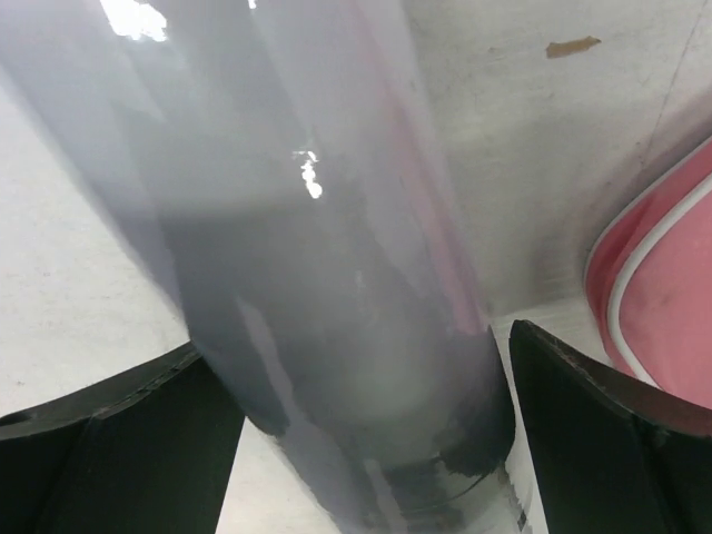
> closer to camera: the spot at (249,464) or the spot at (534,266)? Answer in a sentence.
It looks like the spot at (534,266) is nearer.
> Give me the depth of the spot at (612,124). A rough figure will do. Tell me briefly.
Estimated at 5 inches.
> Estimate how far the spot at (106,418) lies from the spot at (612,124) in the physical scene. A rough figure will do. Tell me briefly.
Somewhere around 5 inches.
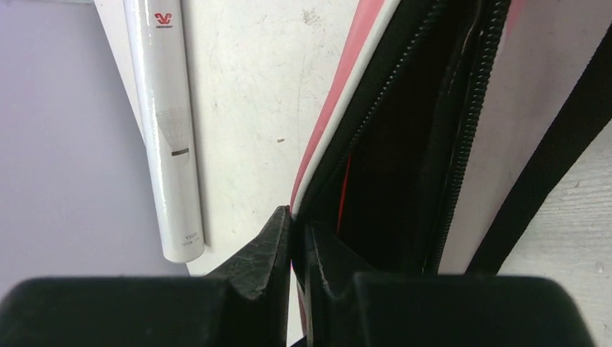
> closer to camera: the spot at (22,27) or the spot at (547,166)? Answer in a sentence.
It looks like the spot at (547,166) is nearer.
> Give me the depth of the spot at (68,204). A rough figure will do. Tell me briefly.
Estimated at 24 inches.
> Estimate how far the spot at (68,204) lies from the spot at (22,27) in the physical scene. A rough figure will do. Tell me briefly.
Somewhere around 12 inches.
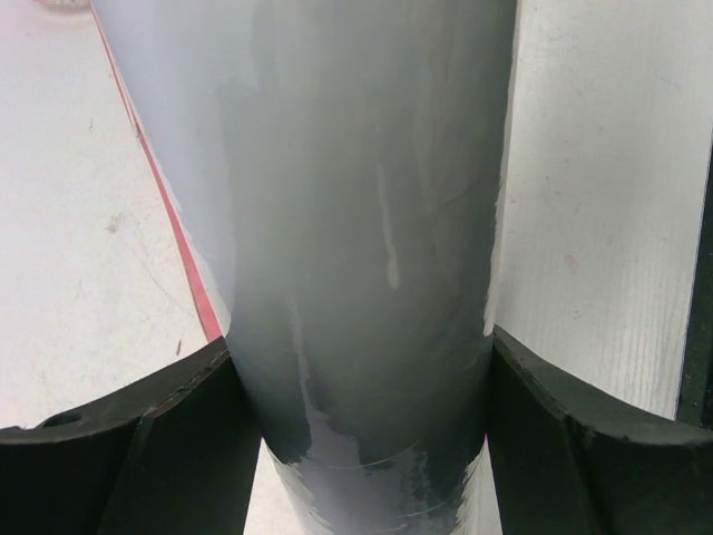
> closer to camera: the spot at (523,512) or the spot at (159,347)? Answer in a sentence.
It looks like the spot at (523,512) is nearer.
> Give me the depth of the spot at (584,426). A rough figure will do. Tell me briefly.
Estimated at 3 inches.
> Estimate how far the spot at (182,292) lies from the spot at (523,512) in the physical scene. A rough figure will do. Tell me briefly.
Somewhere around 14 inches.
